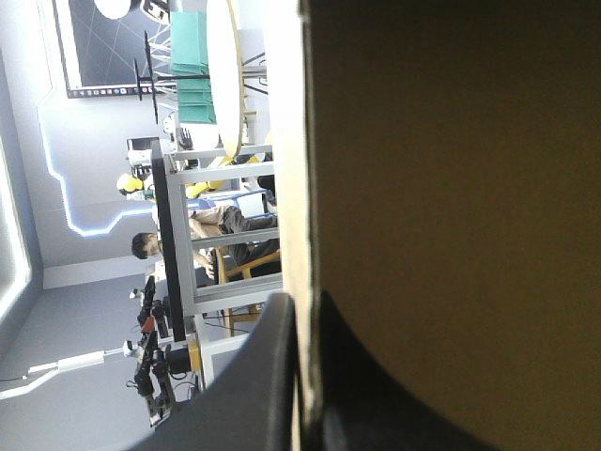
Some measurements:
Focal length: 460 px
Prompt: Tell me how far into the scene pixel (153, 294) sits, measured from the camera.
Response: Its depth is about 2.45m.

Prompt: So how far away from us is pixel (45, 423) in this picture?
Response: Depth: 3.35m.

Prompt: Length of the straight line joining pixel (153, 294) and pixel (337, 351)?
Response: Roughly 2.53m.

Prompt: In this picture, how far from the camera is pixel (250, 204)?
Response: Roughly 3.98m.

